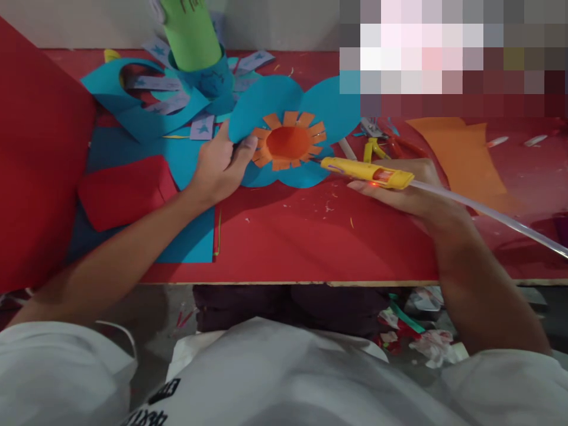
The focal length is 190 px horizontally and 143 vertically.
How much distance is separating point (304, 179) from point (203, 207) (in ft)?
0.518

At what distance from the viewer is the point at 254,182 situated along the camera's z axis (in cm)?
28.5

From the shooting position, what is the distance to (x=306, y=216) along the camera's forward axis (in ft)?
0.965

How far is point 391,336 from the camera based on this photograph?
2.975 feet

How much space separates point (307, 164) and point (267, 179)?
0.214 feet

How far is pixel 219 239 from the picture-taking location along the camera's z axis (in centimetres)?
27.5

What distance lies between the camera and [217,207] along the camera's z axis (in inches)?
11.29

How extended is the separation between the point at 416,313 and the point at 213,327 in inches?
27.24

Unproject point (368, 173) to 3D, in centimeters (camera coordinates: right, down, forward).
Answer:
(9.3, -5.8, 21.7)

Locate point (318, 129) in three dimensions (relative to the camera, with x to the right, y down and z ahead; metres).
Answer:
(0.040, -0.129, 0.224)

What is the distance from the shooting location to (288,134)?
0.276 meters

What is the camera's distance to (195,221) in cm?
27.8

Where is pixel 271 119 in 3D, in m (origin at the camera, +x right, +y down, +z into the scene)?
(-0.013, -0.129, 0.199)

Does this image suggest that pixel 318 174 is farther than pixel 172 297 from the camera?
No

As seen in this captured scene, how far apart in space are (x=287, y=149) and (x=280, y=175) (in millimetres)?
51

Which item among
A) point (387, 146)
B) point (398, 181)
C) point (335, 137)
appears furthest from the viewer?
point (387, 146)

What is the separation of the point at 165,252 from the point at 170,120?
291mm

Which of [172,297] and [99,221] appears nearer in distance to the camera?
[99,221]

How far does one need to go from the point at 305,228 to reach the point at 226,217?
0.123m

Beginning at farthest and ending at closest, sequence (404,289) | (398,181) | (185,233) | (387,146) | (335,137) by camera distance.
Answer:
(404,289) → (387,146) → (185,233) → (335,137) → (398,181)

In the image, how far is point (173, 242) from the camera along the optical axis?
26.4 centimetres

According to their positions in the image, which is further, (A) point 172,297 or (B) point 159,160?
(A) point 172,297

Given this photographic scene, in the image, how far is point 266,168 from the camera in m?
0.263
